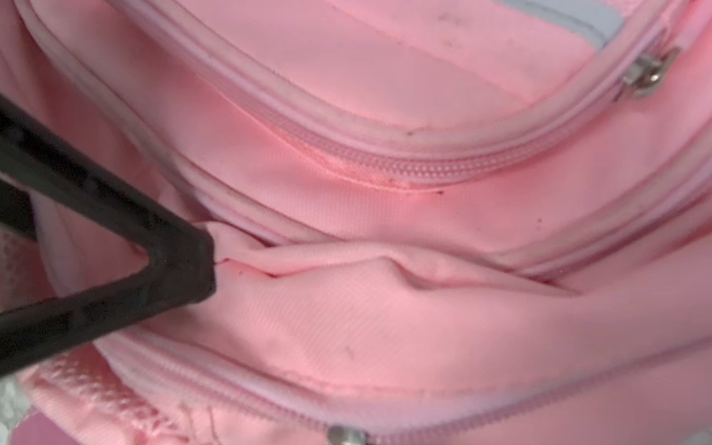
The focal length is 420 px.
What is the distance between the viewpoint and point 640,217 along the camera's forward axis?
100mm

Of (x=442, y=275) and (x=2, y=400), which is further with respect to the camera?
(x=2, y=400)

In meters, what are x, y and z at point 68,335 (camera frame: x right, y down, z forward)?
(-0.057, 0.021, 0.078)

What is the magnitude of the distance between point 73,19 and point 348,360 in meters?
0.138

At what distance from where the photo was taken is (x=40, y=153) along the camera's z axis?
0.077 metres

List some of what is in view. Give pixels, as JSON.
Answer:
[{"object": "zipper teeth", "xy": [500, 412]}]

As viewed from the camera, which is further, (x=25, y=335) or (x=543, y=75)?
(x=543, y=75)

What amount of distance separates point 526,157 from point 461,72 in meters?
0.027

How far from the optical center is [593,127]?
10.4cm

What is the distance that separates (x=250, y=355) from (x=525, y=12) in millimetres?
109

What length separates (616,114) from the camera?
0.342ft

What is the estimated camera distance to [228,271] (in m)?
0.109

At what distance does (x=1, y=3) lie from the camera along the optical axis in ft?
0.488

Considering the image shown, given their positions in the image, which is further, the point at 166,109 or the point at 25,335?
the point at 166,109

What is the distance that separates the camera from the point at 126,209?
0.292 feet

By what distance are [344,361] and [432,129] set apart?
0.188 ft

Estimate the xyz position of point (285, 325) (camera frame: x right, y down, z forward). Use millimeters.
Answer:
(-18, 24, 101)

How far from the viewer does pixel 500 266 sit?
0.103 m
